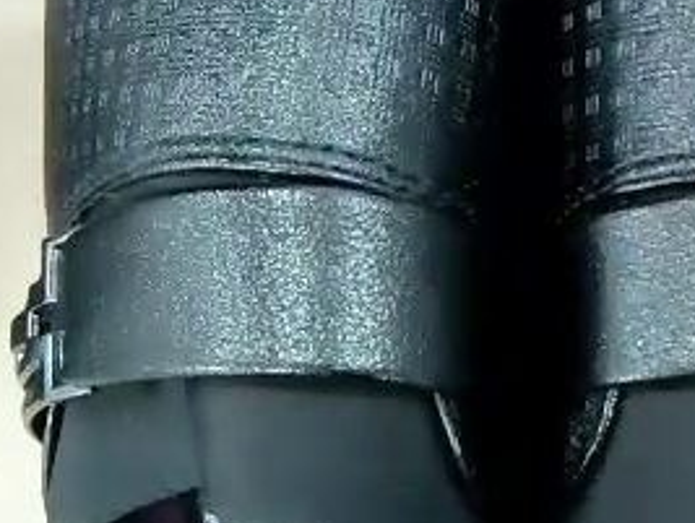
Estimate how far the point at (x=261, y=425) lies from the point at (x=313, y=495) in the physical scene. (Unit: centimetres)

1.0 cm

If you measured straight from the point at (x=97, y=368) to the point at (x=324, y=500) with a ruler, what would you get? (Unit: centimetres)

3.2 cm

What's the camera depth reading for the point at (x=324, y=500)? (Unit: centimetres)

10.2 cm

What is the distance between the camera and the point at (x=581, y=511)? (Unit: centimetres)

10.0 cm

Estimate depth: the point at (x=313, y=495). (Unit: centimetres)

10.2 cm

